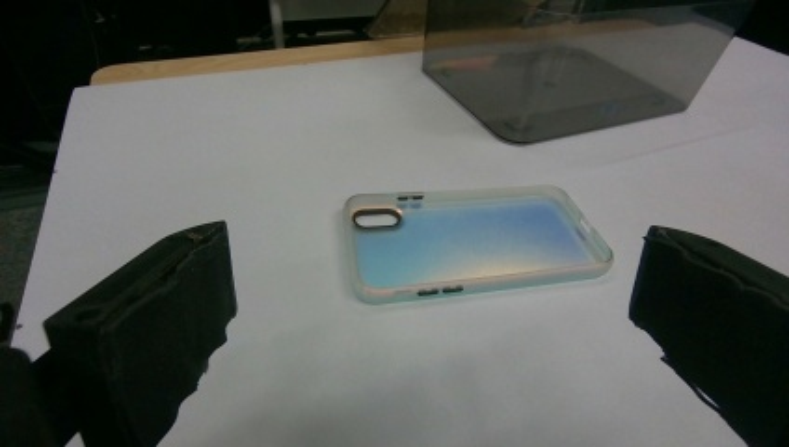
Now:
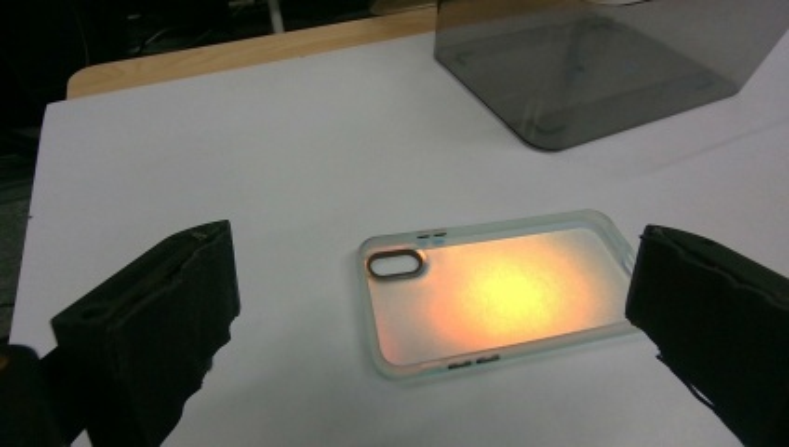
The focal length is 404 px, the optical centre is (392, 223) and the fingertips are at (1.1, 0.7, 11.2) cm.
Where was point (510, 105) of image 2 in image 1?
[487, 108]
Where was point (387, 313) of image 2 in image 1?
[368, 254]
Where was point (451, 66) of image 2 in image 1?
[436, 77]
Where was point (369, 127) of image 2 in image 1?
[361, 119]
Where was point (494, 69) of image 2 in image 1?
[473, 81]
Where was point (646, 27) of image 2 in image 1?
[607, 55]
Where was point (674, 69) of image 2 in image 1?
[631, 89]
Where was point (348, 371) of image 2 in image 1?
[332, 299]
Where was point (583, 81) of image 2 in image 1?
[551, 93]
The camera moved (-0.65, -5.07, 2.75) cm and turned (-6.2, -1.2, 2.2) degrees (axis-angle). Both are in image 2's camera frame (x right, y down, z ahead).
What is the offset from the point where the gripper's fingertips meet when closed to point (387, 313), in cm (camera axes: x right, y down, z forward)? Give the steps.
Same point in image 1: (368, 254)
Lens distortion: small
Without the rotation = (368, 254) rotated by (6.2, 1.2, -2.2) degrees = (377, 211)
Parallax in y = 211 − 313 = -102 px
Pixels from centre = 211 − 223 = -12 px
Depth = (focal length × move down − pixels from centre × move ahead) / parallax = (404 × (-5.07) − (-12) × 2.75) / (-102) = (-2048.28 − (-33)) / (-102) = -2015.28 / (-102) = 19.8 cm
Right of the camera = (x − centre x) × depth / focal length = (387 − 392) × 19.8 / 404 = -0.2 cm
Down from the camera = (y − centre y) × depth / focal length = (313 − 223) × 19.8 / 404 = 4.4 cm
From the fingertips = (right, down, depth) − fingertips = (-0.2, 4.4, 19.8) − (1.1, 0.7, 11.2) = (-1.3, 3.7, 8.6) cm
Between the fingers? no
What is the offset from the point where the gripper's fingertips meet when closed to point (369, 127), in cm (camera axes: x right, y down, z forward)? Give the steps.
Same point in image 1: (361, 119)
Lens distortion: small
Without the rotation = (361, 119) rotated by (6.2, 1.2, -2.2) degrees = (364, 72)
Parallax in y = 72 − 127 = -55 px
Pixels from centre = 72 − 223 = -151 px
Depth = (focal length × move down − pixels from centre × move ahead) / parallax = (404 × (-5.07) − (-151) × 2.75) / (-55) = (-2048.28 − (-415.25)) / (-55) = -1633.03 / (-55) = 29.7 cm
Right of the camera = (x − centre x) × depth / focal length = (369 − 392) × 29.7 / 404 = -1.7 cm
Down from the camera = (y − centre y) × depth / focal length = (127 − 223) × 29.7 / 404 = -7.1 cm
From the fingertips = (right, down, depth) − fingertips = (-1.7, -7.1, 29.7) − (1.1, 0.7, 11.2) = (-2.8, -7.8, 18.5) cm
Between the fingers? no
